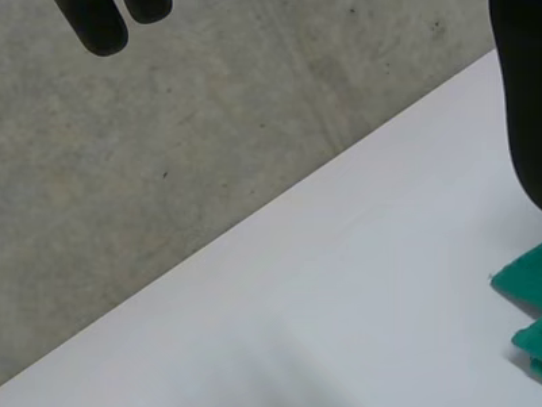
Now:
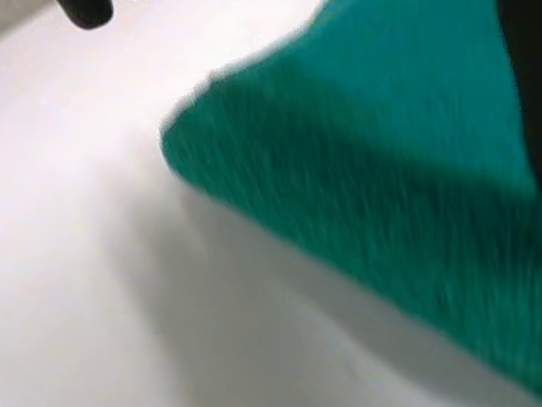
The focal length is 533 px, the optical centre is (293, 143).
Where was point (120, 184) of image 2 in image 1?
[414, 358]
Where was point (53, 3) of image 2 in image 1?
[283, 191]
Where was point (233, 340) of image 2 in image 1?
out of view
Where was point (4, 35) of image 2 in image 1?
[247, 218]
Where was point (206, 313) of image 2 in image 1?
out of view
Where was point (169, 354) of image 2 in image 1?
out of view
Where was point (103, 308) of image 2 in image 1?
out of view
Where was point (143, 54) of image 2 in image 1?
[394, 240]
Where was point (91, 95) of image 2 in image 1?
[354, 275]
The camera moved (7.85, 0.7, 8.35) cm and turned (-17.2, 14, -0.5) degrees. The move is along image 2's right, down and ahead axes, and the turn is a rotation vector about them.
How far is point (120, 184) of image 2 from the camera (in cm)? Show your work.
Match in image 1: (414, 358)
Lens distortion: small
Without the rotation = (414, 358) rotated by (17.2, -14, 0.5) degrees = (276, 184)
Shift in x = 276 − 120 = 156 px
Pixels from centre = 276 − 293 = -17 px
Depth = (focal length × move right − pixels from centre × move ahead) ÷ shift = (533 × 7.85 − (-17) × 8.35) ÷ 156 = (4184.05 − (-141.95)) ÷ 156 = 4326 ÷ 156 = 27.7 cm
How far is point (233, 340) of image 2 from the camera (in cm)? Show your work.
Match in image 1: out of view, so can't triangulate
Depth by eye ≈ 18.9 cm
